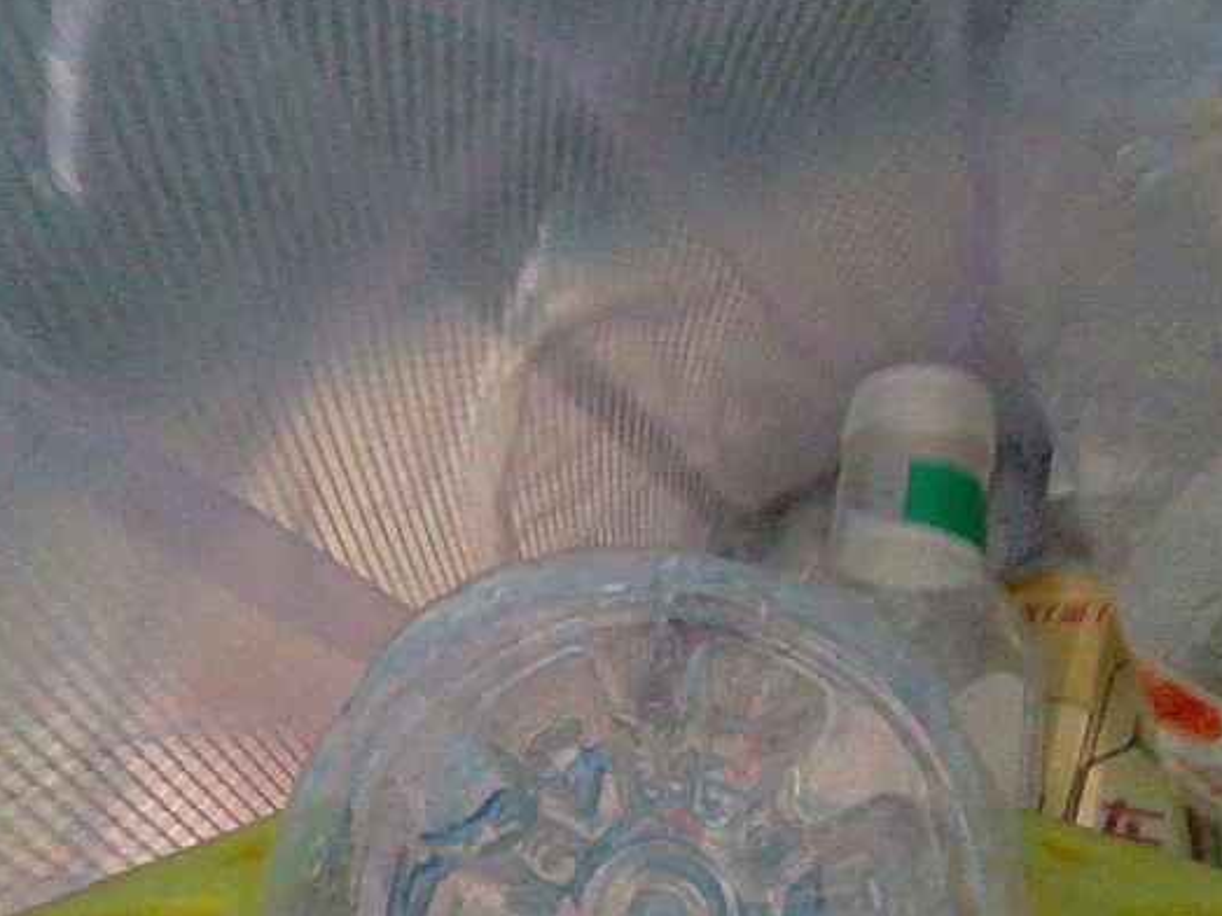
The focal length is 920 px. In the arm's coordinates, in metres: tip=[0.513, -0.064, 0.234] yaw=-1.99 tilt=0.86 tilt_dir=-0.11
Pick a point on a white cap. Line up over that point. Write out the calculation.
White cap: at (938, 410)
Going straight down, the gripper lands at: (666, 858)
Error right in the picture ≈ 0.029 m
Error up in the picture ≈ 0.106 m
Picture right, in the arm's axes = (cos(yaw), sin(yaw)) = (cos(-1.99), sin(-1.99)) = (-0.407, -0.913)
Picture up, in the arm's axes = (-sin(yaw), cos(yaw)) = (0.913, -0.407)
Move = error right * picture right + error up * picture up = 0.029 * (-0.407, -0.913) + 0.106 * (0.913, -0.407) = (0.085, -0.070) m
New position = tip + move = (0.513, -0.064) + (0.085, -0.070) = (0.598, -0.134) m
Distance to move = sqrt(0.085^2 + (-0.070)^2) = 0.110 m
Lined up to begin with (within 0.02 m)? 0.110 >= 0.02, so no
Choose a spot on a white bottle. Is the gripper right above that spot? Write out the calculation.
White bottle: at (907, 557)
Going straight down, the gripper lands at: (666, 858)
Error right in the picture ≈ 0.018 m
Error up in the picture ≈ 0.067 m
Picture right, in the arm's axes = (cos(yaw), sin(yaw)) = (cos(-1.99), sin(-1.99)) = (-0.407, -0.913)
Picture up, in the arm's axes = (-sin(yaw), cos(yaw)) = (0.913, -0.407)
Move = error right * picture right + error up * picture up = 0.018 * (-0.407, -0.913) + 0.067 * (0.913, -0.407) = (0.054, -0.044) m
New position = tip + move = (0.513, -0.064) + (0.054, -0.044) = (0.567, -0.108) m
Distance to move = sqrt(0.054^2 + (-0.044)^2) = 0.070 m
Lined up (within 0.02 m)? 0.070 >= 0.02, so no
